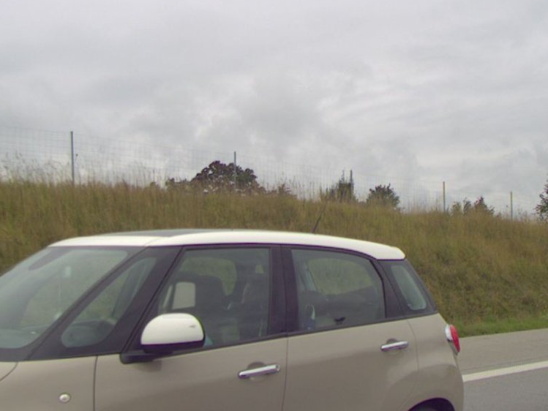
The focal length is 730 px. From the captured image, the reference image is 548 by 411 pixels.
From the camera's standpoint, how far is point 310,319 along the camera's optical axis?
409cm

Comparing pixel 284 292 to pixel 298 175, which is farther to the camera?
pixel 298 175

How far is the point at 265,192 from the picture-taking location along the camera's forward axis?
21599 millimetres

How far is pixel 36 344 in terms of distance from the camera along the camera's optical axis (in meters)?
3.51

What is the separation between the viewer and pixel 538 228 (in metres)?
30.8

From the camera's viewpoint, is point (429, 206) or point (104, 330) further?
point (429, 206)

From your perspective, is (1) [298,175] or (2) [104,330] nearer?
(2) [104,330]

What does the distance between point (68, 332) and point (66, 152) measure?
14.7 meters

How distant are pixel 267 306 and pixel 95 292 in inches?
44.3

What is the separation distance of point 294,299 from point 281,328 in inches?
7.8

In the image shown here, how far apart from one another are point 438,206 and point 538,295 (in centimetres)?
520

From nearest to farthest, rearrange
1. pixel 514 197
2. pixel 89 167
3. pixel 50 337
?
1. pixel 50 337
2. pixel 89 167
3. pixel 514 197

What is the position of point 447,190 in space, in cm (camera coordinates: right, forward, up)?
(662, 2810, 53)

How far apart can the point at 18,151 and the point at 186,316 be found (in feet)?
45.3

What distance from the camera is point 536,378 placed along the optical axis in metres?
8.98

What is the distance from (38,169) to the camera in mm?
16363

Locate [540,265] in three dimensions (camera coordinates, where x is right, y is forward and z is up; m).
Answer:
(9.80, 26.87, -2.16)

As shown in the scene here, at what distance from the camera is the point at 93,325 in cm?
377

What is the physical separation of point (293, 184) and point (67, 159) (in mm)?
7547

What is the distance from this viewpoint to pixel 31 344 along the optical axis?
3.50 meters

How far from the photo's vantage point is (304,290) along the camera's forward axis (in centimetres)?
420

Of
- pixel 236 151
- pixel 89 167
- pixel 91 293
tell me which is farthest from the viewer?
pixel 236 151

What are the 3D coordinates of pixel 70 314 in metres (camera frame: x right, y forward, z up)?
(-1.24, 4.37, -0.64)
